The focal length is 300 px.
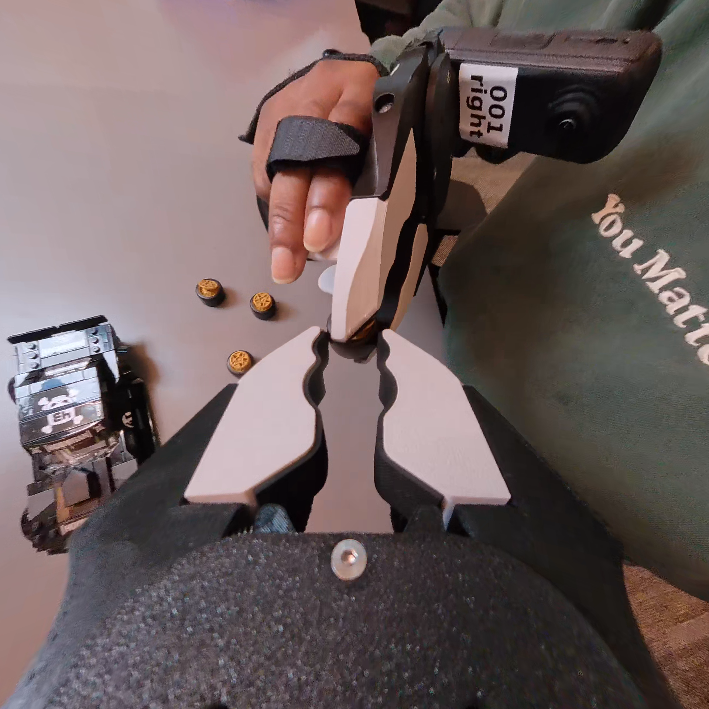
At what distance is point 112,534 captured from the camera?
5.5 centimetres

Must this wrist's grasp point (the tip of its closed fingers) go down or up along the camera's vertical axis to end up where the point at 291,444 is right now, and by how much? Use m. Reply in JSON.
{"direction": "down", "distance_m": 0.031}

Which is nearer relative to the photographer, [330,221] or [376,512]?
[330,221]

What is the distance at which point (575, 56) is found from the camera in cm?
12.4

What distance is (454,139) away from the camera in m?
0.175

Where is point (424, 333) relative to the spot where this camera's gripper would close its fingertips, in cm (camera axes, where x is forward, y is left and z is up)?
(18.0, -7.8, 1.3)

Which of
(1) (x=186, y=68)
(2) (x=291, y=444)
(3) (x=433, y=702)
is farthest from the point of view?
(1) (x=186, y=68)

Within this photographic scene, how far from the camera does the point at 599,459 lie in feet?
0.628

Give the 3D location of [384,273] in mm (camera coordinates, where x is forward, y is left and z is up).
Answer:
(123, -12, 34)

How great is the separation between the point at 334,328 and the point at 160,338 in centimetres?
22.7

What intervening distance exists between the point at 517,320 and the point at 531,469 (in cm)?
19.7

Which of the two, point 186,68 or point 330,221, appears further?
point 186,68

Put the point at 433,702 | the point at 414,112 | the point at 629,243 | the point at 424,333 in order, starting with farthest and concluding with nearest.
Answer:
1. the point at 424,333
2. the point at 629,243
3. the point at 414,112
4. the point at 433,702

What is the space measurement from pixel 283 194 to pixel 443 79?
0.092 m

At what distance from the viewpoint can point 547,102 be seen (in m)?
0.137

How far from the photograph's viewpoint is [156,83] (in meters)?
0.369

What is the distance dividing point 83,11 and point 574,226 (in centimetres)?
64.4

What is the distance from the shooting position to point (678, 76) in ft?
0.543

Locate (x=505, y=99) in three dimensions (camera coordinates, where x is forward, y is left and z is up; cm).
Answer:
(14.7, -7.5, 12.6)

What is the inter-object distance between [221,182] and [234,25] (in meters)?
0.301

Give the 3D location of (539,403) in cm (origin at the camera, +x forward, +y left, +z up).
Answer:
(21.7, -13.5, -3.6)

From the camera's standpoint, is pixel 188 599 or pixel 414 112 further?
pixel 414 112

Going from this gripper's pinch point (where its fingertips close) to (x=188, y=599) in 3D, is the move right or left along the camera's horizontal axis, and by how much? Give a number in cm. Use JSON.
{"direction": "left", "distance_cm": 2.3}

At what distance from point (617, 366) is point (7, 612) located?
1.398ft

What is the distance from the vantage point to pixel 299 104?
143mm

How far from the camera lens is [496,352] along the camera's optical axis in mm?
247

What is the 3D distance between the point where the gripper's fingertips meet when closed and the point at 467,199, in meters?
0.430
